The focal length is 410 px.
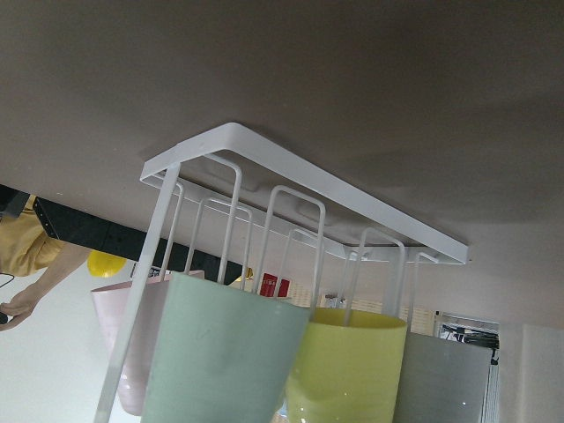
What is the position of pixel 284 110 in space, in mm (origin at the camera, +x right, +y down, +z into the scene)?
(1, -46, 181)

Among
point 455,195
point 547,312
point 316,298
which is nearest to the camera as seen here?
point 455,195

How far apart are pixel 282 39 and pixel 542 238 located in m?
0.230

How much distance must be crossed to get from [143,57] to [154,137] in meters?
0.086

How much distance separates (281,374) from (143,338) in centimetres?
10.4

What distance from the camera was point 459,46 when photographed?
4.78 inches

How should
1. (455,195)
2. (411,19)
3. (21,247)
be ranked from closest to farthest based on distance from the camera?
(411,19) < (455,195) < (21,247)

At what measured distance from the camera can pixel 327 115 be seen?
0.581 ft

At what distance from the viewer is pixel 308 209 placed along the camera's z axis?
0.324m

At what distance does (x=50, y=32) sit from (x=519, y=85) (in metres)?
0.174

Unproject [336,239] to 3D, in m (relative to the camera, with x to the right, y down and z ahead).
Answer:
(0.054, 0.025, 0.410)

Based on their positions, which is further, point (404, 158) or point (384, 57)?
point (404, 158)

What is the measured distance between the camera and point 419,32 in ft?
0.393

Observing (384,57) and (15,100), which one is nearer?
(384,57)

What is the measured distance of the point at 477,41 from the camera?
0.389 ft

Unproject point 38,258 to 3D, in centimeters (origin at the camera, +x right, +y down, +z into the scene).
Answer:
(-79.8, 14.6, 133.7)

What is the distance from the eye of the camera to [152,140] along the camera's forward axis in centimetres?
25.3

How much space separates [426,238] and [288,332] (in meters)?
0.150

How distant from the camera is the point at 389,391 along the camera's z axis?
0.225m

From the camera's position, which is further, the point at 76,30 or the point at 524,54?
the point at 76,30

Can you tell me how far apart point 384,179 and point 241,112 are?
0.297 feet

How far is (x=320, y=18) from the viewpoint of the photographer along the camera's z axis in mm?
123

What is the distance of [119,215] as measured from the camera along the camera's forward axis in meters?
0.551
